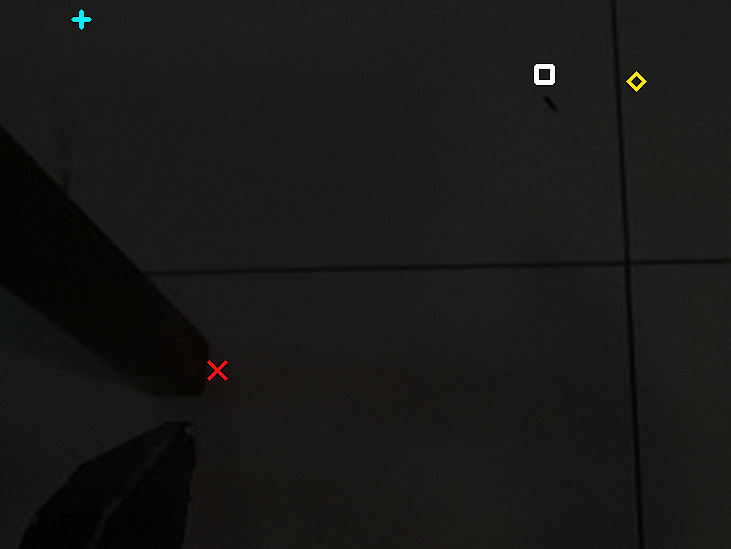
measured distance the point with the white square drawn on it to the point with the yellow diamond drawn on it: 3 inches
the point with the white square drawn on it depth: 32 inches
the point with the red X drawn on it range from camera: 30 inches
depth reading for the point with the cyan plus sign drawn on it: 35 inches
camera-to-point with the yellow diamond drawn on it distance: 31 inches
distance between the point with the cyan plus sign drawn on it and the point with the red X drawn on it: 13 inches
